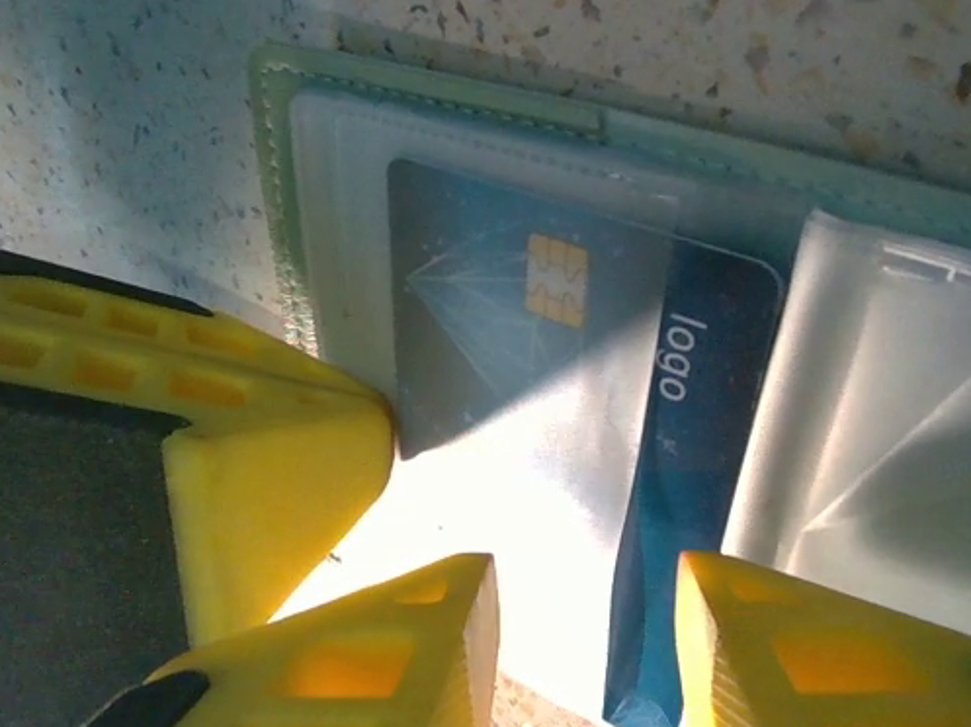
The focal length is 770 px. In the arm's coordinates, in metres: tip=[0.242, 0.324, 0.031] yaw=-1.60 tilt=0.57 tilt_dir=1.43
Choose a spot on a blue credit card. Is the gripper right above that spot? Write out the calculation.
Blue credit card: pixel (700, 417)
Going straight down, the gripper lands at: (641, 527)
Gap right in the image: about 0.007 m
Gap up in the image: about 0.020 m
Image right, in the arm's axes = (cos(yaw), sin(yaw)) = (cos(-1.60), sin(-1.60)) = (-0.029, -1.000)
Image up, in the arm's axes = (-sin(yaw), cos(yaw)) = (1.000, -0.029)
Move = gap right * image right + gap up * image up = 0.007 * (-0.029, -1.000) + 0.020 * (1.000, -0.029) = (0.020, -0.008) m
New position = tip + move = (0.242, 0.324) + (0.020, -0.008) = (0.262, 0.316) m
Distance to move = sqrt(0.020^2 + (-0.008)^2) = 0.022 m
Lined up (within 0.02 m)? 0.022 >= 0.02, so no
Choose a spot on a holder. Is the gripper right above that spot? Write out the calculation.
Holder: pixel (436, 106)
Going straight down, the gripper lands at: (641, 527)
Gap right in the image: about -0.035 m
Gap up in the image: about 0.053 m
Image right, in the arm's axes = (cos(yaw), sin(yaw)) = (cos(-1.60), sin(-1.60)) = (-0.029, -1.000)
Image up, in the arm's axes = (-sin(yaw), cos(yaw)) = (1.000, -0.029)
Move = gap right * image right + gap up * image up = -0.035 * (-0.029, -1.000) + 0.053 * (1.000, -0.029) = (0.054, 0.033) m
New position = tip + move = (0.242, 0.324) + (0.054, 0.033) = (0.296, 0.357) m
Distance to move = sqrt(0.054^2 + 0.033^2) = 0.063 m
Lined up (within 0.02 m)? 0.063 >= 0.02, so no
